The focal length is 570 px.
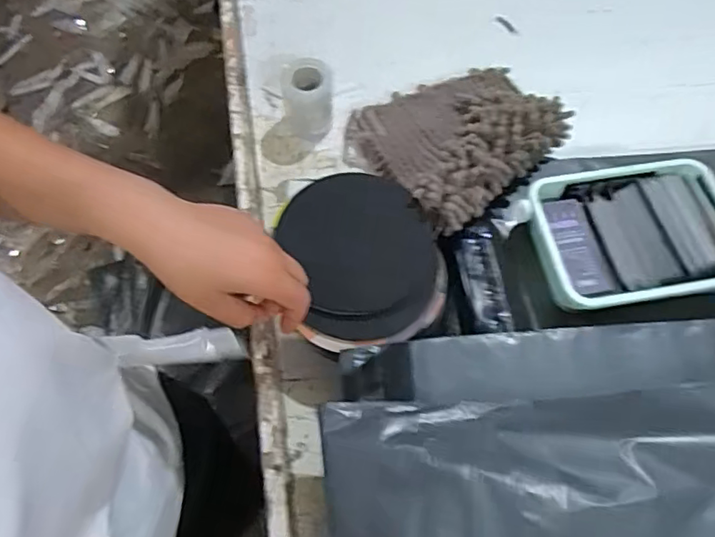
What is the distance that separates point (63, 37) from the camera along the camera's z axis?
1.664 metres

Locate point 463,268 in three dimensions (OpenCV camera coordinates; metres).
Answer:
(0.094, 0.000, 0.507)

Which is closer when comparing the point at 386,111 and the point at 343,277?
the point at 343,277

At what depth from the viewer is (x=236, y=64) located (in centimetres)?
65.2

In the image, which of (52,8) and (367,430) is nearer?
(367,430)

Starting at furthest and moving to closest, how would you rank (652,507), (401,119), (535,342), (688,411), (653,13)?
(653,13), (401,119), (535,342), (688,411), (652,507)

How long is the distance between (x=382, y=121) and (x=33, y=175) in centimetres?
33.3

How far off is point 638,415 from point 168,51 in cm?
164.3

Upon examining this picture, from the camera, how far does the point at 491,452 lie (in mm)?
383

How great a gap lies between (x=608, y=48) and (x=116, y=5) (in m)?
1.559

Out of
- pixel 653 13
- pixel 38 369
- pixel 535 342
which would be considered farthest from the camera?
pixel 653 13

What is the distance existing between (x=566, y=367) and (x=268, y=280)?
233 millimetres

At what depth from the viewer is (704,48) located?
2.169ft

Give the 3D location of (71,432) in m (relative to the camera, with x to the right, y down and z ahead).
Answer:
(-0.147, 0.084, 0.295)

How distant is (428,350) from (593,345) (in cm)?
12.8

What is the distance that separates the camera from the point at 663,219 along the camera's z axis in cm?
50.2

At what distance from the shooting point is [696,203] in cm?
50.8

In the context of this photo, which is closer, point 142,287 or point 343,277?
point 343,277

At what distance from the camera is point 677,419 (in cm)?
39.1

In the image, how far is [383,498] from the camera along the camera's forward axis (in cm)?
36.6

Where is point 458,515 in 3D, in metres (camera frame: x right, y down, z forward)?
(0.063, 0.154, 0.358)

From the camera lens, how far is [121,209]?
1.213ft

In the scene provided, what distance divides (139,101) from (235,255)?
134.5 cm
